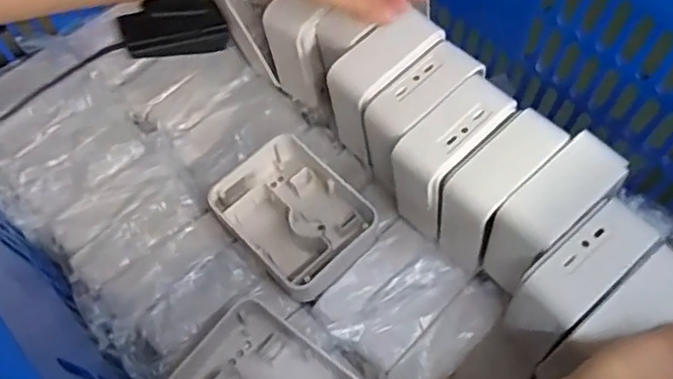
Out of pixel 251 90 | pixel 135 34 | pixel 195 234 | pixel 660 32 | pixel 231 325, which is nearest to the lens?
pixel 135 34

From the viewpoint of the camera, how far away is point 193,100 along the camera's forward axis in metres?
0.61

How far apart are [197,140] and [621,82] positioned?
38.3cm

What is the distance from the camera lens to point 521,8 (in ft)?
1.69

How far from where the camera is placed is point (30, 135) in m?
0.58

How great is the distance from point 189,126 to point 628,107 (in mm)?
399

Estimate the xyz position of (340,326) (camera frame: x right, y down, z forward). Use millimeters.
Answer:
(3, 113, 498)

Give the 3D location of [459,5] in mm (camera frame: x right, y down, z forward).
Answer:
(116, -173, 568)

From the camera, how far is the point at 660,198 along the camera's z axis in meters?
0.52

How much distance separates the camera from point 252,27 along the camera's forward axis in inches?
22.92

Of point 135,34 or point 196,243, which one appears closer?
point 135,34

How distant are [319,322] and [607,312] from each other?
232 mm

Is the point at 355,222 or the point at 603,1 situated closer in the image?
the point at 603,1

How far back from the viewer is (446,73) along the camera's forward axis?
466 mm

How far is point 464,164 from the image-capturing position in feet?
1.41

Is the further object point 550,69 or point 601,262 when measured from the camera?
point 550,69

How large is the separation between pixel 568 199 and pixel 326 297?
21.7 centimetres

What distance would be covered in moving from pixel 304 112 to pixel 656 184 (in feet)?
1.08

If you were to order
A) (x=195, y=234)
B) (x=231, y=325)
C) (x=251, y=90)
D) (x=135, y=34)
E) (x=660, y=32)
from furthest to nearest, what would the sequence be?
(x=251, y=90)
(x=195, y=234)
(x=231, y=325)
(x=660, y=32)
(x=135, y=34)

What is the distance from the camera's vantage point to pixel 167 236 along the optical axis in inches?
21.34

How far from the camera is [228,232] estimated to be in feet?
1.80

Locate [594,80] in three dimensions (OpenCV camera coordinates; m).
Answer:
(0.214, -0.090, 0.500)

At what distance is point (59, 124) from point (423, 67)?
0.36 m
